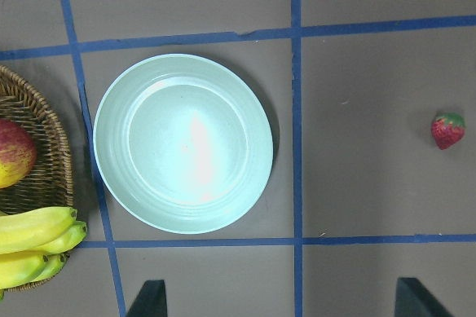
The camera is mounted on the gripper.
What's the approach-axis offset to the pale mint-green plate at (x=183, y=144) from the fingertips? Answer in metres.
0.282 m

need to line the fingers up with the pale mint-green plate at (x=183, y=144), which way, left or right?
left

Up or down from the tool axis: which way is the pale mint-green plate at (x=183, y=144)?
up

